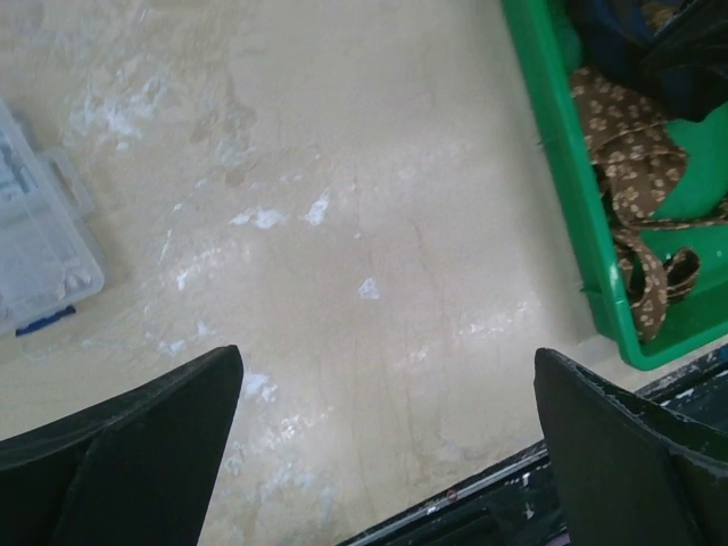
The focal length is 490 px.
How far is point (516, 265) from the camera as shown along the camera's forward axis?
1.284 feet

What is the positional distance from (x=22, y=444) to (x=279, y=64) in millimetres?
326

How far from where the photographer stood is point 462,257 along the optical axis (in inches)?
15.17

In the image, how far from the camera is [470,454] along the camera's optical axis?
40.1cm

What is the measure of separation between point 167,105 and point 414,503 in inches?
13.98

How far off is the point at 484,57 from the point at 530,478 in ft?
1.141

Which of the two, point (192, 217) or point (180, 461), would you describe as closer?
point (180, 461)

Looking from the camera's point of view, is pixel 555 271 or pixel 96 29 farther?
pixel 555 271

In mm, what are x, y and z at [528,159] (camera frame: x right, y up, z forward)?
(133, 91, 385)

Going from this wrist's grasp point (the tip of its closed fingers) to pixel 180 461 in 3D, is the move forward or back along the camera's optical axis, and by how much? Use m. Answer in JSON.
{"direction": "back", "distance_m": 0.037}

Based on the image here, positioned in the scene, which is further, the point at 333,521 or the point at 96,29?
the point at 333,521

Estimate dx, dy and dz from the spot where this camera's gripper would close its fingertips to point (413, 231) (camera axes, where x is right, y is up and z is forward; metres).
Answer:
(0.032, 0.057, 0.231)

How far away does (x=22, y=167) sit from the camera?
0.321 metres

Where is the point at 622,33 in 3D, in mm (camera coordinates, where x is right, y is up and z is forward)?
(178, 165, 320)

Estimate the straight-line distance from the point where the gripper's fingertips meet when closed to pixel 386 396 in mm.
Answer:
250

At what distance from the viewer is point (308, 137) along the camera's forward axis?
1.194 ft

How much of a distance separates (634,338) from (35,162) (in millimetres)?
418

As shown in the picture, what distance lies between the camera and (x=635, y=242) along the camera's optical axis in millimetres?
357

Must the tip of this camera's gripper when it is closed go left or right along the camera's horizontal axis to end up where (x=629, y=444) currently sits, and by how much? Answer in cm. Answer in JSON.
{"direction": "right", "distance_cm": 3.8}

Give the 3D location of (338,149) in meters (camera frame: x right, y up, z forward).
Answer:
(-0.018, 0.091, 0.367)

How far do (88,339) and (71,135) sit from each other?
13.9cm

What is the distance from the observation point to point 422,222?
14.92 inches

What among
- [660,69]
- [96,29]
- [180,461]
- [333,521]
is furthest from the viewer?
[333,521]

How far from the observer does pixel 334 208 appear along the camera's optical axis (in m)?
0.371

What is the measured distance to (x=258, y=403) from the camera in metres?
0.377

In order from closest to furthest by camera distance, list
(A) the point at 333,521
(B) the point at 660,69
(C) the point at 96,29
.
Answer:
(B) the point at 660,69, (C) the point at 96,29, (A) the point at 333,521

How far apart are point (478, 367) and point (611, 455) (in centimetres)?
31.5
